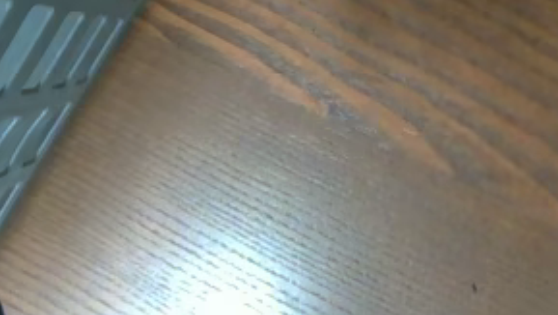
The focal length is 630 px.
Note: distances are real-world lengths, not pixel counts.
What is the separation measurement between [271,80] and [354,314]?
0.108 m

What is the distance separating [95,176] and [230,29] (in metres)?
0.090

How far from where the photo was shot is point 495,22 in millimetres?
258

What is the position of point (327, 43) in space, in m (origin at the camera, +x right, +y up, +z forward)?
(0.021, 0.049, 0.268)

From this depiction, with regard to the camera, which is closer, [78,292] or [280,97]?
[280,97]

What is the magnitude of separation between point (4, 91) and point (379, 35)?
154 mm

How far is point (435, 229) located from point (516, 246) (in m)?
0.035

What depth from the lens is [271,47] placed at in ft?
0.889

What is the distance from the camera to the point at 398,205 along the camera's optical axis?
27.1cm

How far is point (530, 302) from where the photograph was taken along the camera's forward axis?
0.268 metres

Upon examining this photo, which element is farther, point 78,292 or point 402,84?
point 78,292

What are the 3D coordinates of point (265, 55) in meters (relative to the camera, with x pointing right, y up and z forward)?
(-0.006, 0.045, 0.272)

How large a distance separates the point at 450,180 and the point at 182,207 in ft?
0.387

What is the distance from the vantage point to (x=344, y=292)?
0.911 ft

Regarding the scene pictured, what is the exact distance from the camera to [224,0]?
272 mm

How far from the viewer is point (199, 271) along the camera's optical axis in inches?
11.23

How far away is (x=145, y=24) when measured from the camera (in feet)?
0.910

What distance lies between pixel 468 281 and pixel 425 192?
0.042 m

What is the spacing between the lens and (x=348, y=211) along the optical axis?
0.899 feet

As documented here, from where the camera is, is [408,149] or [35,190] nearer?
[408,149]

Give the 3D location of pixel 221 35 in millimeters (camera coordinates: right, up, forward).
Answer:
(-25, 53, 273)
